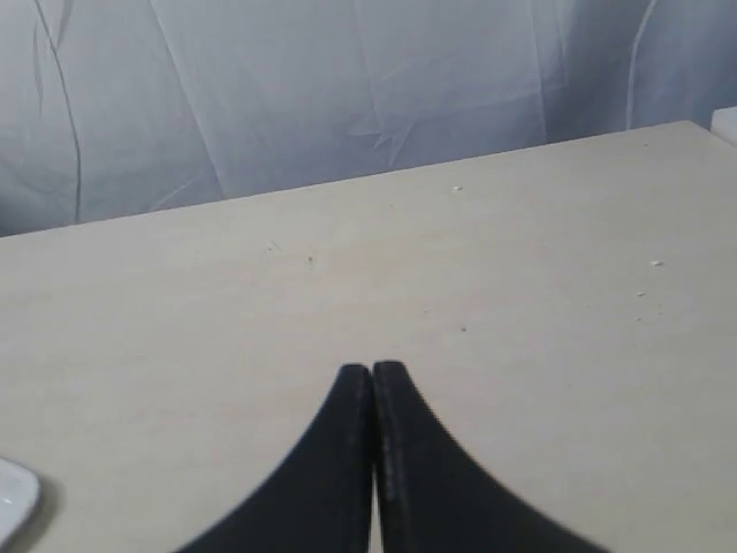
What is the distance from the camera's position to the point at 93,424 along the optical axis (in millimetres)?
405

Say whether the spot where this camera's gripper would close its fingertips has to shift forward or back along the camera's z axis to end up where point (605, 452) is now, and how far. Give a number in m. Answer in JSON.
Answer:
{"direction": "forward", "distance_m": 0.197}

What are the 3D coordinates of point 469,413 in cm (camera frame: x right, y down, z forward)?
(6.4, 10.0, 35.6)

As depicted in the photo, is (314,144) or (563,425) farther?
(314,144)

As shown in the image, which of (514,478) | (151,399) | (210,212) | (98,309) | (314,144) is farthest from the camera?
(314,144)

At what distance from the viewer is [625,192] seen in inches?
21.92

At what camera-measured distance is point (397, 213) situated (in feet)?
1.981

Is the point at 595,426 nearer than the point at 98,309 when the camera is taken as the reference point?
Yes

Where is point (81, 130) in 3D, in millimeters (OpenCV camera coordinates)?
(-405, -173, 812)

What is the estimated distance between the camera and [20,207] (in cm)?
88.0

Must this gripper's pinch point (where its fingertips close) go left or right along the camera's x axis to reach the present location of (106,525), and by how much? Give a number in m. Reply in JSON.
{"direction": "left", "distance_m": 0.152}

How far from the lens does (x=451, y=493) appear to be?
0.070 meters

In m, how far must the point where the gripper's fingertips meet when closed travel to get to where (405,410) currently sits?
0.028

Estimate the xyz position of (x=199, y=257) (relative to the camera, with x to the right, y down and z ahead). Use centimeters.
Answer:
(-17.5, 0.5, 59.5)

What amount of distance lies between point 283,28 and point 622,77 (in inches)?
18.04

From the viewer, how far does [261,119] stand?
80.7 cm

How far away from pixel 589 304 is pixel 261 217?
37.5cm

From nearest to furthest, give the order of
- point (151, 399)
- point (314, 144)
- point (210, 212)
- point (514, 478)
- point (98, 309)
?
point (514, 478) < point (151, 399) < point (98, 309) < point (210, 212) < point (314, 144)

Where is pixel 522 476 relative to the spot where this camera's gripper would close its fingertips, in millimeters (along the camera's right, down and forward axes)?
(83, 88, 193)

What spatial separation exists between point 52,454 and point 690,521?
0.385m

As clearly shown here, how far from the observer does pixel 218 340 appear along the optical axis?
466 mm

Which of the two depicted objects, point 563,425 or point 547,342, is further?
point 547,342

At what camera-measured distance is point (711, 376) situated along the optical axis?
13.77 inches

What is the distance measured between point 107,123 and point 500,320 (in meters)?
0.645

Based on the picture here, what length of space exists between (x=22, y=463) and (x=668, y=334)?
442 mm

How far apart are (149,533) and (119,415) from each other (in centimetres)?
11.1

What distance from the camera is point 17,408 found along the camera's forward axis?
1.430ft
